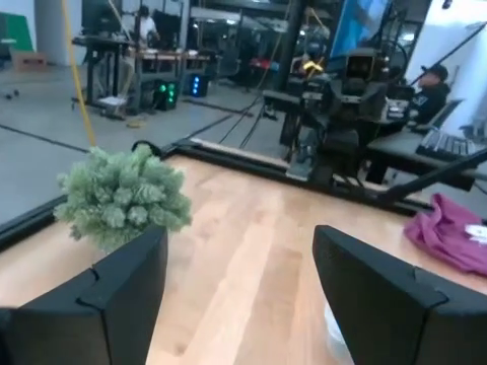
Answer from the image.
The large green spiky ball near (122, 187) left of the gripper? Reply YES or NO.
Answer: YES
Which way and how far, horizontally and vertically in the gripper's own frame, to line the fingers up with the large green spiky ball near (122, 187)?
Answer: Move 0.106 metres to the left and 0.063 metres down.
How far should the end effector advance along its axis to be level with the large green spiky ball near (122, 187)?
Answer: 0.224 metres from the fingertips.
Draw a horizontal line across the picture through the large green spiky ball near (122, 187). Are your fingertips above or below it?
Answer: The fingertips appear below the large green spiky ball near (122, 187) in the picture.
